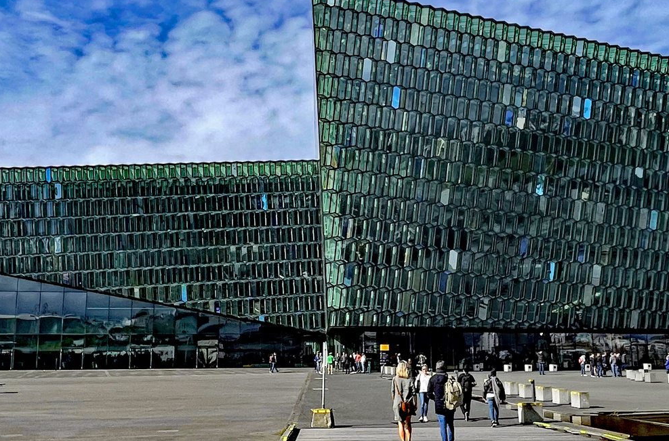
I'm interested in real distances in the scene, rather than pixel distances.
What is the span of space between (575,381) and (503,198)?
2917 centimetres

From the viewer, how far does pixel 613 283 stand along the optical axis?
79.0m

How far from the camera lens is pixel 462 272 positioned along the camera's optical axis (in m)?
73.8

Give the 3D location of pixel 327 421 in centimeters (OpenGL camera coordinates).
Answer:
(-20, -527, -2080)

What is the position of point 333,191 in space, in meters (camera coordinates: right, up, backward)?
(-0.07, 2.65, -71.08)

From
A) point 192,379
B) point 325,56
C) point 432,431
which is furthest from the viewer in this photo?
point 325,56

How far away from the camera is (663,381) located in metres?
48.6

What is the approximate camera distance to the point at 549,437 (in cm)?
1882

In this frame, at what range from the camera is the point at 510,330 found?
76889 mm

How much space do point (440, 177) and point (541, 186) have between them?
35.2 ft

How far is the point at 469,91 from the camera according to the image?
246ft

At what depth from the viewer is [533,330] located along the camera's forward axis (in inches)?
3021

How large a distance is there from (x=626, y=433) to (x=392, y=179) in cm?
5239

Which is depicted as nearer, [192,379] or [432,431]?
[432,431]

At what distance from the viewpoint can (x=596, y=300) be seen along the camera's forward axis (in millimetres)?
78432

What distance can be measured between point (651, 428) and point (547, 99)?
195 ft

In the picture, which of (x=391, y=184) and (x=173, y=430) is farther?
(x=391, y=184)

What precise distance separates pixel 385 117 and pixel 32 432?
5469cm

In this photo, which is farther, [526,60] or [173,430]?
[526,60]

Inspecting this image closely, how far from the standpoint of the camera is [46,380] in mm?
56271

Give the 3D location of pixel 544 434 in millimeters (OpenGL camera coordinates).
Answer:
(5058, -5155, -19337)

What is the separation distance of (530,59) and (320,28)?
2141 centimetres

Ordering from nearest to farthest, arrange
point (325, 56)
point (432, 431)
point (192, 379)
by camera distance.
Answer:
point (432, 431) → point (192, 379) → point (325, 56)
